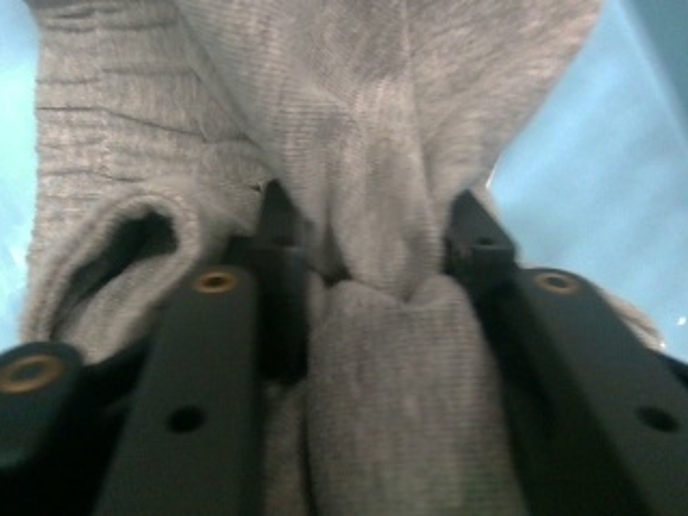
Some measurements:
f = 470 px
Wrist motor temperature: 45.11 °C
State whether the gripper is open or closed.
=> The gripper is partly closed, with its fingers pinching in on the bunched grey fabric.
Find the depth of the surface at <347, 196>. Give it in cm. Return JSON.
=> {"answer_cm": 9.6}
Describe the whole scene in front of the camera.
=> A crumpled grey knitted fabric, possibly a garment, runs through the middle of the view and is bunched up between two dark gripper fingers. The fingers have small round holes, some ringed in a brassy colour. Behind the fabric is a light blue, slightly shiny surface.
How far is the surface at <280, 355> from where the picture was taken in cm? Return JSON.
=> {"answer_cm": 8.0}
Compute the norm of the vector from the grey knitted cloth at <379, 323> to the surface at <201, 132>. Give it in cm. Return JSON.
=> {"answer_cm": 5.9}
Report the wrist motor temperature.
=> 45.11 °C
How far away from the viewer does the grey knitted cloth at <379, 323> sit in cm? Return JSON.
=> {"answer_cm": 8.2}
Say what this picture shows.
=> It shows a close-up of grey knitted fabric gathered between the dark fingers of a gripper, over a light blue surface.
